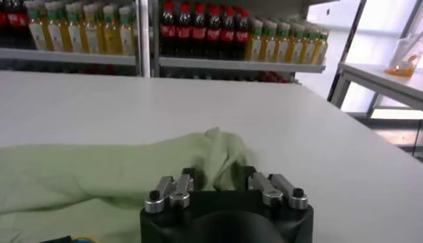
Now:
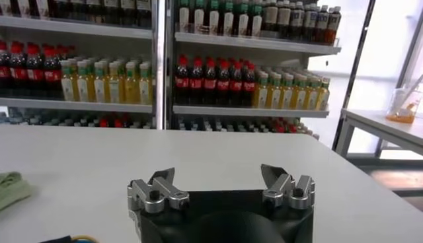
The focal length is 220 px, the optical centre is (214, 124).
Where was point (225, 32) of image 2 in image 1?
out of view
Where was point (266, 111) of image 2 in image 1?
[259, 64]
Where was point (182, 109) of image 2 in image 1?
[169, 62]
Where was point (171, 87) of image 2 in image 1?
[157, 37]
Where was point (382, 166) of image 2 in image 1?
[374, 125]
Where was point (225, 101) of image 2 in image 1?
[216, 53]
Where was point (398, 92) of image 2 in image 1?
[401, 42]
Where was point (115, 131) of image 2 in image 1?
[87, 78]
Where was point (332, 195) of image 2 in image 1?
[322, 144]
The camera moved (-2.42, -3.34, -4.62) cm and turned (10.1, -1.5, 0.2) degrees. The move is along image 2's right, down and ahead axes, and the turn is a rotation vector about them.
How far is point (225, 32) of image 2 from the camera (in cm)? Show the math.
In image 1: out of view, so can't triangulate
Depth by eye: about 110.3 cm
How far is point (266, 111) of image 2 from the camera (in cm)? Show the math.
In image 1: (259, 64)
Lens distortion: small
With the camera's turn undone = (259, 64) rotated by (-10.1, 1.5, -0.2) degrees = (263, 104)
Shift in y = 104 - 111 = -7 px, too small to triangulate
Depth by eye: about 118.9 cm
